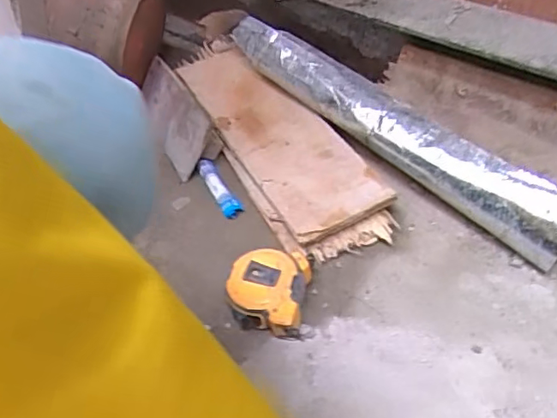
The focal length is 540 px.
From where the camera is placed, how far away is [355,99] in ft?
2.091

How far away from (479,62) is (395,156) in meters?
0.133

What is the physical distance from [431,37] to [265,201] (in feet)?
0.834

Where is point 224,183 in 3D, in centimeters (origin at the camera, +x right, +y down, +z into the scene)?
(-6.6, -3.1, 66.6)

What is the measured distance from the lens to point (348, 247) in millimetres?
577

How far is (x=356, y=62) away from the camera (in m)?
0.712

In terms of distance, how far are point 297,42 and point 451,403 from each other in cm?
45.6

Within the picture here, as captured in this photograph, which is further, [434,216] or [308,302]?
[434,216]

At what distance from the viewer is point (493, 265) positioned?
21.99 inches

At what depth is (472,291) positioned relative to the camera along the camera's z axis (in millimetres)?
540

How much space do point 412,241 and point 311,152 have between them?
0.158 metres

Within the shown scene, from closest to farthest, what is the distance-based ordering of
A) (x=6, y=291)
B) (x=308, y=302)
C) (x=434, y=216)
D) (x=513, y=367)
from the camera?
1. (x=6, y=291)
2. (x=513, y=367)
3. (x=308, y=302)
4. (x=434, y=216)

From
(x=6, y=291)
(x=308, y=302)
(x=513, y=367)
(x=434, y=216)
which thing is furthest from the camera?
(x=434, y=216)

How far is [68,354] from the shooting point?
0.490 feet

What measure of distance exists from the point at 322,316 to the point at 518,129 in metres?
0.293

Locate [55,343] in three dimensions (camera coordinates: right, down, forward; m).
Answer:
(-0.060, 0.036, 0.147)

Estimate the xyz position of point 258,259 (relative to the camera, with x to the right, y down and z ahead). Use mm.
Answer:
(-20, 49, 532)

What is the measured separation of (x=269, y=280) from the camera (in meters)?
0.515

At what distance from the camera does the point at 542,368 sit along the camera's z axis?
1.574 feet

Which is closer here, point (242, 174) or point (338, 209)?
point (338, 209)

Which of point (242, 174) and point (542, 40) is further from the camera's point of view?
point (242, 174)

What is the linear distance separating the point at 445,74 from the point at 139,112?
0.371 meters

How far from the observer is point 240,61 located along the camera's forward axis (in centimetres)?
75.9
